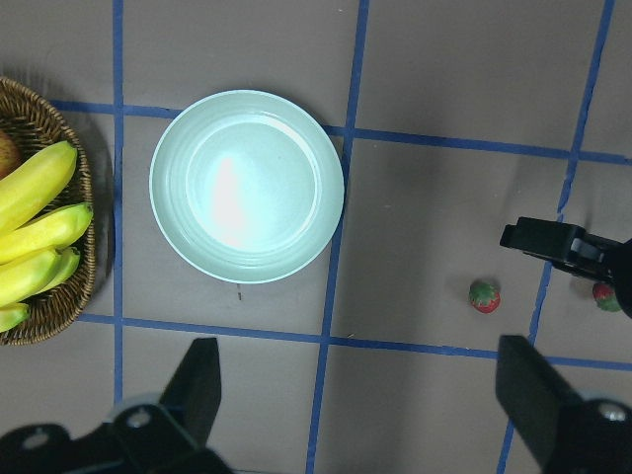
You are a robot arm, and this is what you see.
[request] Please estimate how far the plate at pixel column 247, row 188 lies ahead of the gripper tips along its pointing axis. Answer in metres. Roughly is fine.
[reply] 0.33 m
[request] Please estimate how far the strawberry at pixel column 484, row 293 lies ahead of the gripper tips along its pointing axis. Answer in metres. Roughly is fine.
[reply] 0.32 m
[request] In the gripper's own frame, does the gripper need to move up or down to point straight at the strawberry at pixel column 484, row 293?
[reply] Down
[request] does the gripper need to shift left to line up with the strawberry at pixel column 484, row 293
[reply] No
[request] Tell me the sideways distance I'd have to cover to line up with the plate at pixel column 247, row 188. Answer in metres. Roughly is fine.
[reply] Left: 0.10 m
